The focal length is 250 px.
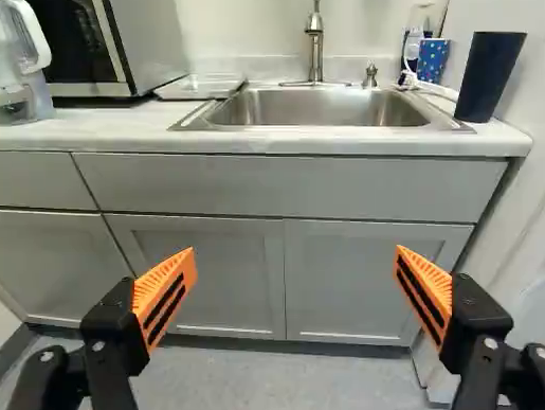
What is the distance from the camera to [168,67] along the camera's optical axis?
2.760ft

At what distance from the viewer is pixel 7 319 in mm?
948

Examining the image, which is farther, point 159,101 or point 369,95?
point 369,95

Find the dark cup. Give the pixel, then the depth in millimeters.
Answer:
[489, 75], 450 millimeters

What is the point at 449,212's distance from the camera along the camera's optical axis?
0.559m

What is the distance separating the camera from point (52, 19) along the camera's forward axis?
1.972ft

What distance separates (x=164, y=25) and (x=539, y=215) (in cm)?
109.3

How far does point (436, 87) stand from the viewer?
0.704 m

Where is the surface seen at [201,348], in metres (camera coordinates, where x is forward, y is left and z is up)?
(0.983, 0.262, -0.534)

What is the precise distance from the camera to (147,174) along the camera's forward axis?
58.1 cm

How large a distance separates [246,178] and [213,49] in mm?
697

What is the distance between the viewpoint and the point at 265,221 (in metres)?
0.623

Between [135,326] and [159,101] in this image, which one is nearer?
[135,326]

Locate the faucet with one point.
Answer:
(314, 43)

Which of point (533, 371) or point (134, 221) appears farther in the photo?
point (134, 221)

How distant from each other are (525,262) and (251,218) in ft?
1.907

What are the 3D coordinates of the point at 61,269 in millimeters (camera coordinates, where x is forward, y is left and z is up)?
(837, 653, -200)

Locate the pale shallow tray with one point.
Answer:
[200,87]

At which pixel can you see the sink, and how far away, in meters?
(318, 109), 0.886 meters

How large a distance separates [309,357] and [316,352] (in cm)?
3.4

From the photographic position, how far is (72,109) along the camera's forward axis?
714 millimetres
